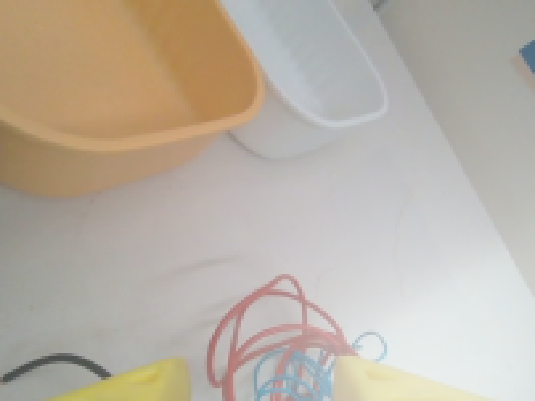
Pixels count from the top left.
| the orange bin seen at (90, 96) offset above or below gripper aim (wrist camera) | up 5 centimeters |
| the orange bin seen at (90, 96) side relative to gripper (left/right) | left |
